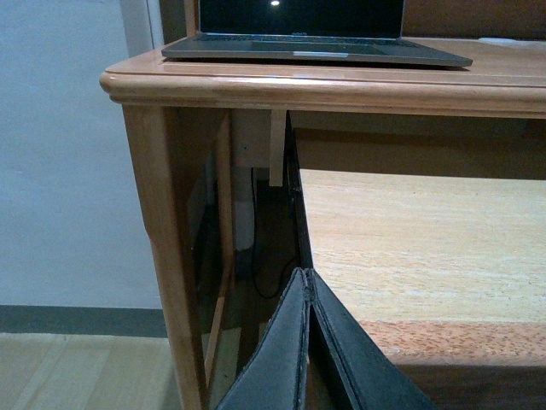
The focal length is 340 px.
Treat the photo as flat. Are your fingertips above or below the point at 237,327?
Above

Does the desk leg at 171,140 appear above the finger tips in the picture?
Yes

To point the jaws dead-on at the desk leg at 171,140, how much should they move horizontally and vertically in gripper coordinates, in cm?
Left 10.3 centimetres, then down 3.4 centimetres

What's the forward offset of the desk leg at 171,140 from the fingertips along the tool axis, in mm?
231 millimetres

